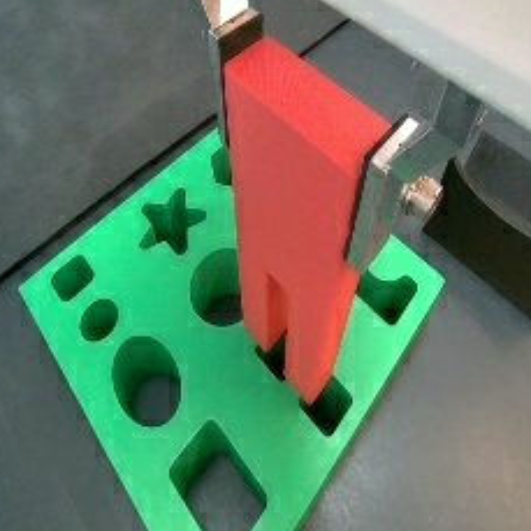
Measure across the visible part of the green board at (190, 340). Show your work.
True size ≈ 24.2 cm
Opposite edges: (54, 259), (350, 437)
Apparent size = √((350 - 54)² + (437 - 259)²) = 345 px
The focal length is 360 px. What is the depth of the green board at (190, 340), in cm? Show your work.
Distance = focal length · true size / apparent size = 360 · 24.2 / 345 = 25.3 cm
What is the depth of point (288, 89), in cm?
13.0
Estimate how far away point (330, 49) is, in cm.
51.1
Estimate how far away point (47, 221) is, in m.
0.35
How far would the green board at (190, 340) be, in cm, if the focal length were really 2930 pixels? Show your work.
Distance = focal length · true size / apparent size = 2930 · 24.2 / 345 = 205.5 cm
